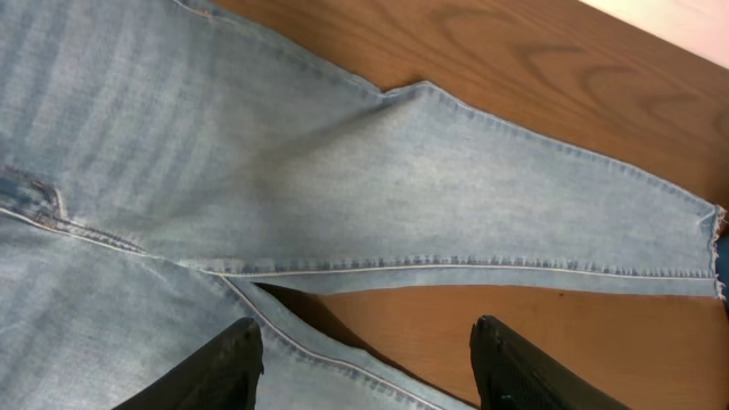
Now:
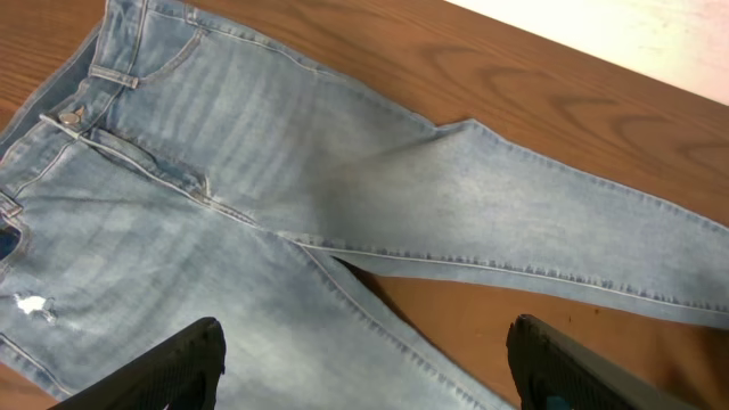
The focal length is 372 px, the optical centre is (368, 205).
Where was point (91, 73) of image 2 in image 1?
out of view
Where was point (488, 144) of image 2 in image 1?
[445, 112]
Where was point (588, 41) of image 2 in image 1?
out of view
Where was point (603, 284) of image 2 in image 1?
[568, 265]
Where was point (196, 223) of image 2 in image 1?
[51, 260]
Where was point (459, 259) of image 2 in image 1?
[417, 260]
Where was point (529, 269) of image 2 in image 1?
[494, 260]
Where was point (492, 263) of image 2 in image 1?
[455, 260]
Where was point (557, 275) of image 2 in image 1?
[523, 262]
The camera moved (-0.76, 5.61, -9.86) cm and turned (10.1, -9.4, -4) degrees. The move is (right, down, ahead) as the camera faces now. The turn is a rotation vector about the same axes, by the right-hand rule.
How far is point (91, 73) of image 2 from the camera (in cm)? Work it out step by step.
Same point in image 1: out of view, so can't triangulate
Estimated depth ≈ 41.8 cm
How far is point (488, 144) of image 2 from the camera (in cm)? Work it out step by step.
Same point in image 1: (445, 112)
Lens distortion: small
Without the rotation = (445, 112) rotated by (-10.1, 9.4, 4) degrees = (513, 184)
Shift in y = 184 - 144 = 40 px
Pixels from centre = 184 - 205 = -21 px
Depth = (focal length × move down - pixels from centre × move ahead) / shift = (372 × 5.61 - (-21) × (-9.86)) / 40 = (2086.92 - 207.06) / 40 = 1879.86 / 40 = 47.0 cm
